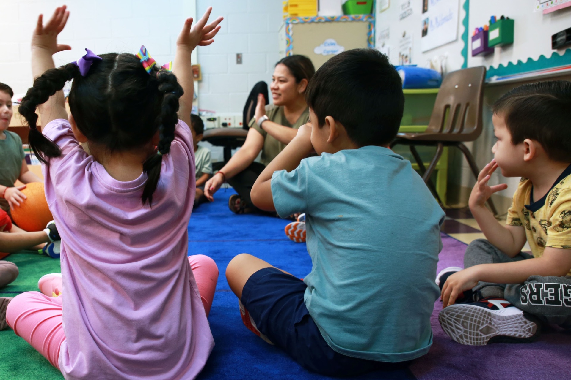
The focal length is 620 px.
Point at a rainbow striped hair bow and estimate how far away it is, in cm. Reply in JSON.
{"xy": [150, 61], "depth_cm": 113.0}
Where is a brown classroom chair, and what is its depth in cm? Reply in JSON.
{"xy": [452, 122], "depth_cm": 259.5}
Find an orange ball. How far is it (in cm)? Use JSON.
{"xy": [32, 209], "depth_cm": 203.5}
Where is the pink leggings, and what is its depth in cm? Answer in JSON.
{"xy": [48, 311], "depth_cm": 124.5}
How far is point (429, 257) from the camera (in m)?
1.15
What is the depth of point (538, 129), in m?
1.35
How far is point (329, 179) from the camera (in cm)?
114.5
